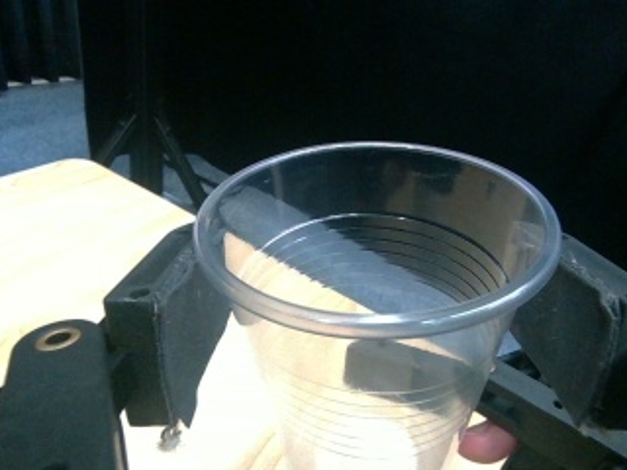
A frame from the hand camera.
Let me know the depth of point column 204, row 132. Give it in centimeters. 143.7 cm
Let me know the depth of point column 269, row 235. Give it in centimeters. 11.4 cm
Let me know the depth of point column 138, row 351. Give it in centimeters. 7.0 cm
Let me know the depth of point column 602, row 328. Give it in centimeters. 6.7 cm
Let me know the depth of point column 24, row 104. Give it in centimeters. 185.9 cm
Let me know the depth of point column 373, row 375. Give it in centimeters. 6.8 cm
